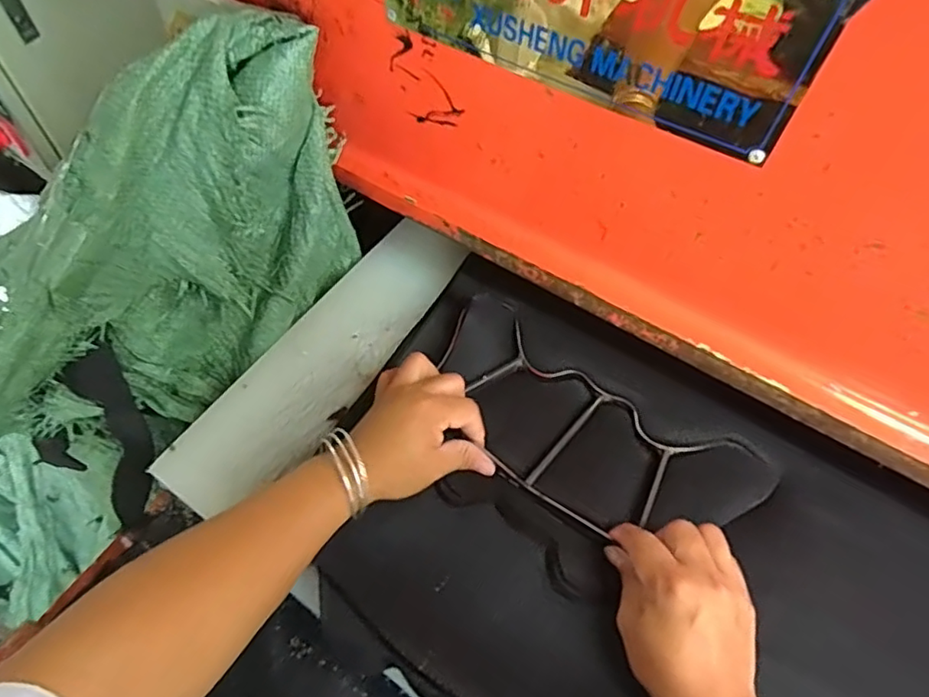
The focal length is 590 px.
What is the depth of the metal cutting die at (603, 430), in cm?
47.1
